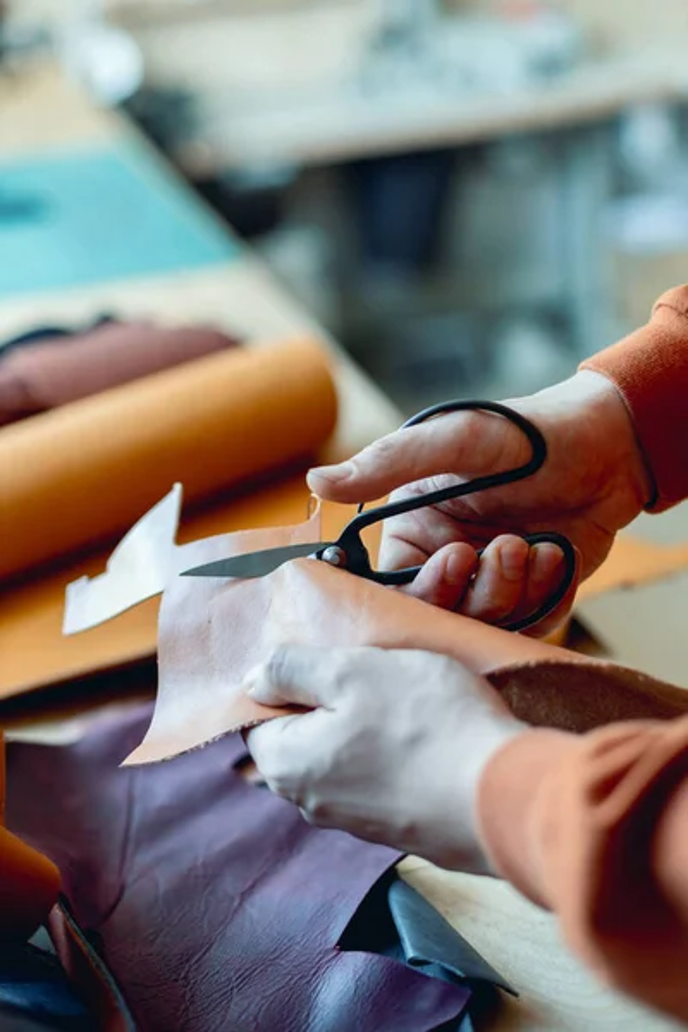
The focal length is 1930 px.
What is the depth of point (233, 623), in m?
0.845
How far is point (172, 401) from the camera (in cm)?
118.9
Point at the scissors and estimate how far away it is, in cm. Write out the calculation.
Location: (367, 518)
Endpoints: (184, 573), (546, 460)
Size in the image = sqrt((546 - 184)^2 + (573 - 460)^2) = 379 px
Real size ≈ 17.0 cm
Depth = focal length * real size / size in the image = 1930 * 17.0 / 379 = 86.6 cm
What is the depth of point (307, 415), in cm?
122.8
